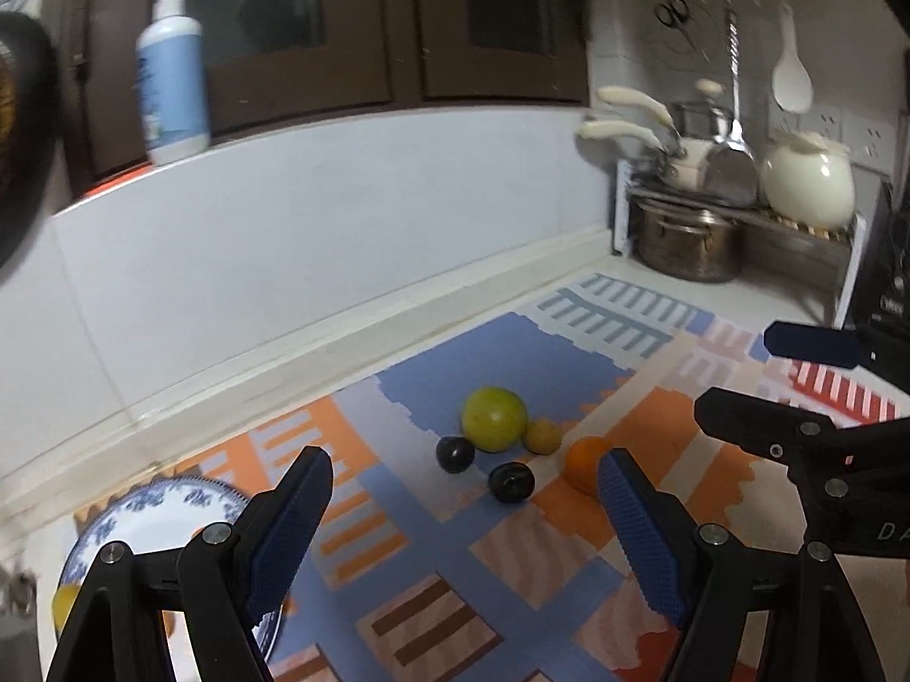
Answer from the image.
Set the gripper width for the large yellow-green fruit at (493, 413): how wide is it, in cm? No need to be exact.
5 centimeters

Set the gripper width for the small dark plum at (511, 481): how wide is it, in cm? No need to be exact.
3 centimeters

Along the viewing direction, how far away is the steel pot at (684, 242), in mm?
527 millimeters

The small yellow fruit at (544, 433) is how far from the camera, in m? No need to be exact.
0.29 meters

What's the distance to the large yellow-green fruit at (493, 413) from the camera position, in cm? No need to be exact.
29 centimeters

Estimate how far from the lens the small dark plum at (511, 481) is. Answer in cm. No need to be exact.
25 centimeters

